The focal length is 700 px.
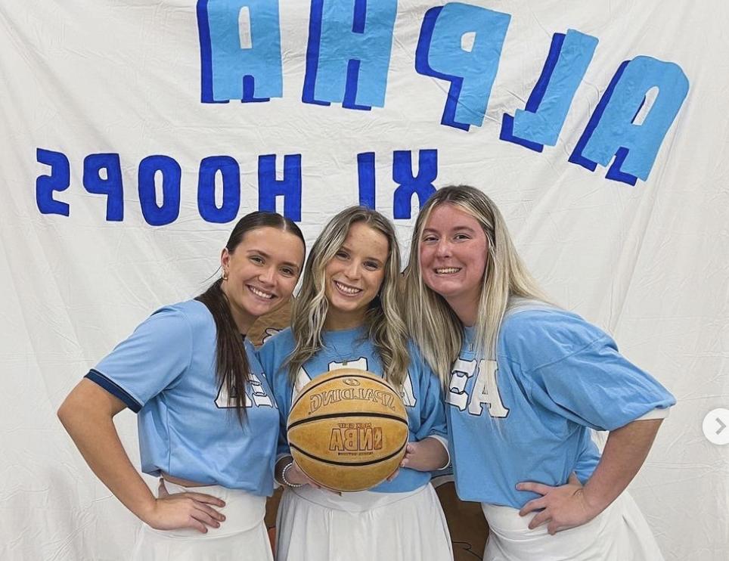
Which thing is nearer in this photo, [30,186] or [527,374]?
[527,374]

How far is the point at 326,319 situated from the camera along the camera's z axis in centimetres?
159

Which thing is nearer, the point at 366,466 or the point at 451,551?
the point at 366,466

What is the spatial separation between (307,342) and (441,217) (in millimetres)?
399

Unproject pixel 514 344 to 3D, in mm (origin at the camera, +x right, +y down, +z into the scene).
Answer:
(290, 123, 1354)

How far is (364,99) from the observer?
2.12 m

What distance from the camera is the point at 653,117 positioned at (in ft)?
6.86

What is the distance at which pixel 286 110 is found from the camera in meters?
2.12

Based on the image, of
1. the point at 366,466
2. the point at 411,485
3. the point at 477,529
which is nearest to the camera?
the point at 366,466

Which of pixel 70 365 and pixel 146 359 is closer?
pixel 146 359

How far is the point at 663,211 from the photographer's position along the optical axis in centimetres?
211

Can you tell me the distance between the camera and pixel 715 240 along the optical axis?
2.12m

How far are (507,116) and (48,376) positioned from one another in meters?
1.58

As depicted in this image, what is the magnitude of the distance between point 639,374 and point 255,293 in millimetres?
766

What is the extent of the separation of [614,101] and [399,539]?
1.41m

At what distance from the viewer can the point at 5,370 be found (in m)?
2.09

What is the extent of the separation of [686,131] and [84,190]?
5.91ft

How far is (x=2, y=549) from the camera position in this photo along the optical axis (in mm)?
2072

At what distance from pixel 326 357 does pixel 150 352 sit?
400 millimetres

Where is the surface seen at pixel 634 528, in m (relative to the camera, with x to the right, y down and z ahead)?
(0.56, 0.51, 1.45)

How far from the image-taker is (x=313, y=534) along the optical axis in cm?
149

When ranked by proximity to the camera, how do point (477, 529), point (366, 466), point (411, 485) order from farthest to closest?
point (477, 529), point (411, 485), point (366, 466)

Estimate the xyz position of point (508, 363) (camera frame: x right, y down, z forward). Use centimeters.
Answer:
(28, 16, 137)
